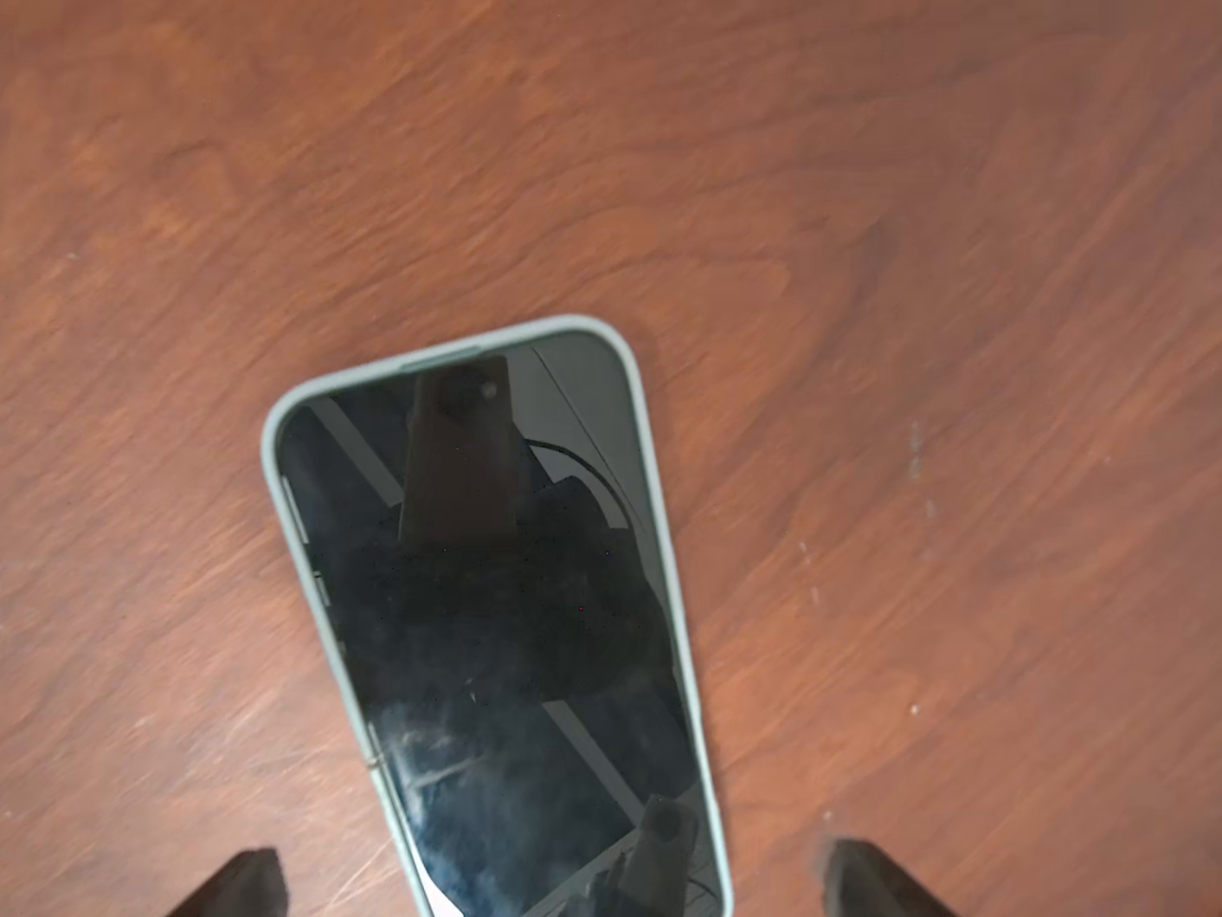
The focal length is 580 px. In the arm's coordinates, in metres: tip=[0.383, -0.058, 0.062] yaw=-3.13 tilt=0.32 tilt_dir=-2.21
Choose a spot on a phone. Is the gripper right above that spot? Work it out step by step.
Phone: pixel (498, 665)
Spot straight below the gripper: (526, 727)
Gap right in the image ≈ -0.006 m
Gap up in the image ≈ 0.015 m
Image right, in the arm's axes = (cos(yaw), sin(yaw)) = (cos(-3.13), sin(-3.13)) = (-1.000, -0.012)
Image up, in the arm's axes = (-sin(yaw), cos(yaw)) = (0.012, -1.000)
Move = gap right · image right + gap up · image up = -0.006 · (-1.000, -0.012) + 0.015 · (0.012, -1.000) = (0.006, -0.015) m
New position = tip + move = (0.383, -0.058) + (0.006, -0.015) = (0.389, -0.073) m
Distance to move = √(0.006² + (-0.015)²) = 0.016 m
Lined up (within 0.02 m)? 0.016 < 0.02, so yes
